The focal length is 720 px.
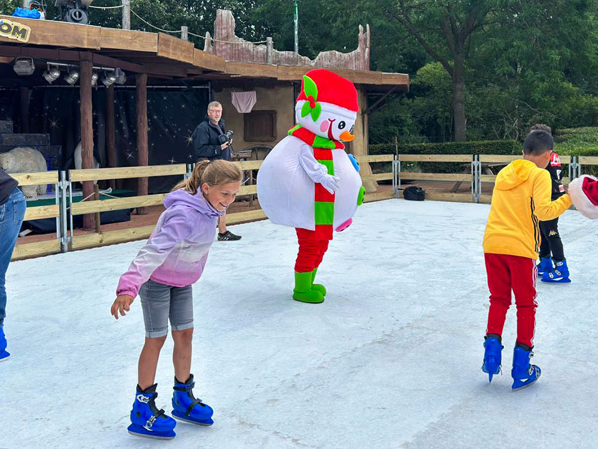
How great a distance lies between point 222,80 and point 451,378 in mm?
11397

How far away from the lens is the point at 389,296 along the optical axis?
6.23m

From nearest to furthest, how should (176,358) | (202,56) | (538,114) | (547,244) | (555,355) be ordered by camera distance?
(176,358), (555,355), (547,244), (202,56), (538,114)

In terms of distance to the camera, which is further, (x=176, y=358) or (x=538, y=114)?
(x=538, y=114)

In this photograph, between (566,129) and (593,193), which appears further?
(566,129)

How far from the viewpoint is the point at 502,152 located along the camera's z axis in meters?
18.4

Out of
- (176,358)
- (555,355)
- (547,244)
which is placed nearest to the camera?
(176,358)

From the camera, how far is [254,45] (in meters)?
15.3

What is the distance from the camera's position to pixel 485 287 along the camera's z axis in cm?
648

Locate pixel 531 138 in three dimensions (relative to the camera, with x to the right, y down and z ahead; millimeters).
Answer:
(1356, -502, 4152)

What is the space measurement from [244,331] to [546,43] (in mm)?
15023

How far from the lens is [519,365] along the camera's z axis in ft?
12.8

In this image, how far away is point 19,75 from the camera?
13.3 meters

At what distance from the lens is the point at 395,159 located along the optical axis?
14.7 metres

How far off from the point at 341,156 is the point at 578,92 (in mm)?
19265

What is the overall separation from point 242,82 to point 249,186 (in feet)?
13.9

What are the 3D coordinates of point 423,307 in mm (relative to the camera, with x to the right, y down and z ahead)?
(1012, 670, 5812)

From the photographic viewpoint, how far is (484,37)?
18892 mm

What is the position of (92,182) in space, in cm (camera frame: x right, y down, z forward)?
(-305, -62, 1092)

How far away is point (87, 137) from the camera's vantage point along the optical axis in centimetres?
1056

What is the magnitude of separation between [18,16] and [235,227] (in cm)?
398

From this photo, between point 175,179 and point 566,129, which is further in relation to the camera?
point 566,129

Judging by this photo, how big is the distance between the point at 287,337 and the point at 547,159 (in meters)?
2.13
